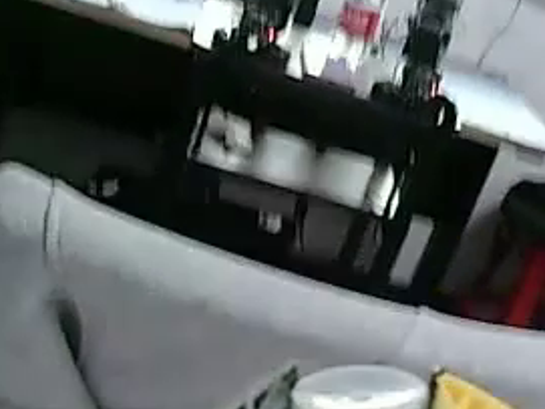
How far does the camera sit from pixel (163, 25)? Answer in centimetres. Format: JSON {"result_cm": 164.9}
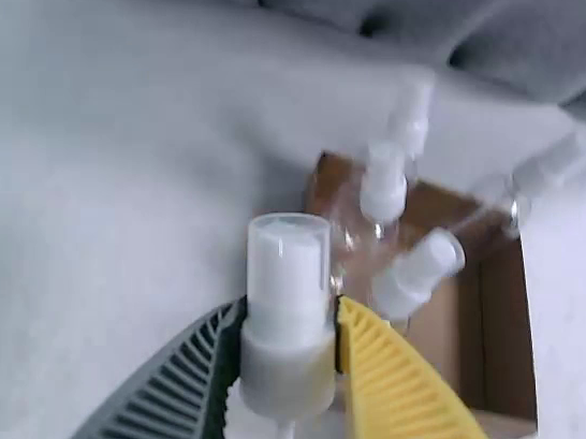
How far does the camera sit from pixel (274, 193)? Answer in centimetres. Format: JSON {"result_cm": 35.2}
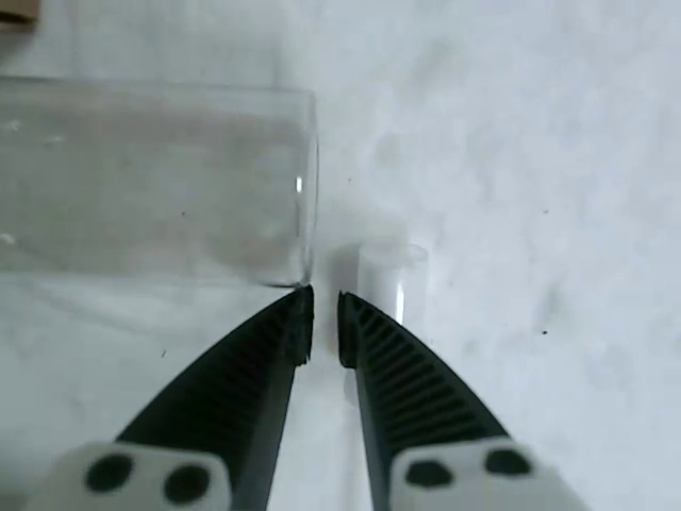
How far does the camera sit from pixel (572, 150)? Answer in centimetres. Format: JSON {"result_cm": 12.7}
